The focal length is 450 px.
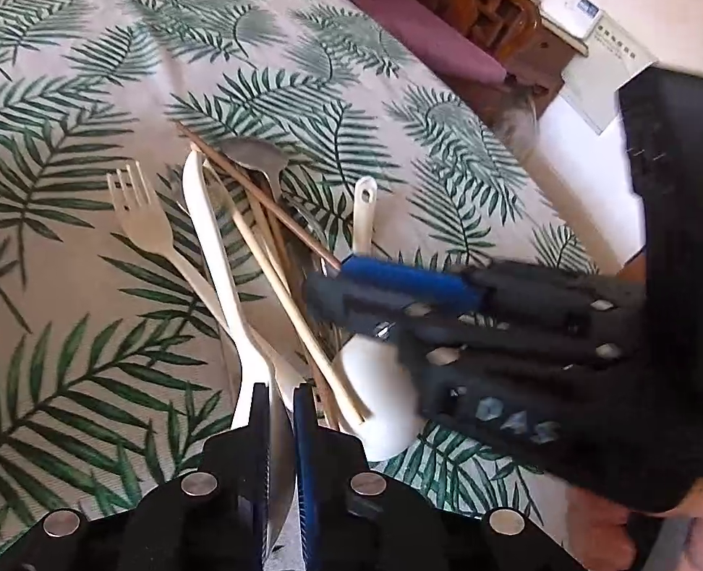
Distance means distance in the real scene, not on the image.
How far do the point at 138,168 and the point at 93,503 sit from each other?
18.0 centimetres

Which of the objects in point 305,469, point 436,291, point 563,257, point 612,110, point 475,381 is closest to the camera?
point 305,469

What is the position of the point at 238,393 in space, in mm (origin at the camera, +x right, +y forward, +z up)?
(-48, 182, -46)

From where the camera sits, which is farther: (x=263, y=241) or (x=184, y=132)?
(x=184, y=132)

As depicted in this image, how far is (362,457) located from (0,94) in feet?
1.03

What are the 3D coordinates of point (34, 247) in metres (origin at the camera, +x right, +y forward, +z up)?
(-0.149, 0.171, 0.019)

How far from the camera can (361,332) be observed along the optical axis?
0.15 metres

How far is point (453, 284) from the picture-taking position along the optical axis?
16.6 centimetres

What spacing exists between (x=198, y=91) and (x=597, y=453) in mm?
322

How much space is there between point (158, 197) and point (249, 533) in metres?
0.20

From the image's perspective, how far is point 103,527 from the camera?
0.209 feet

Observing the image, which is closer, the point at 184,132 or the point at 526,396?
the point at 526,396

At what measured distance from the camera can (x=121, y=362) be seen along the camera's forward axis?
0.17 meters

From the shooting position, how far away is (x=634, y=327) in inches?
5.02

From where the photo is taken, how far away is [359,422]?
184 mm

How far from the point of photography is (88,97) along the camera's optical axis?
0.792 feet

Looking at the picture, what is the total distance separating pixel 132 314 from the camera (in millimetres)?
179

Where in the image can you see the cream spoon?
[210, 256]
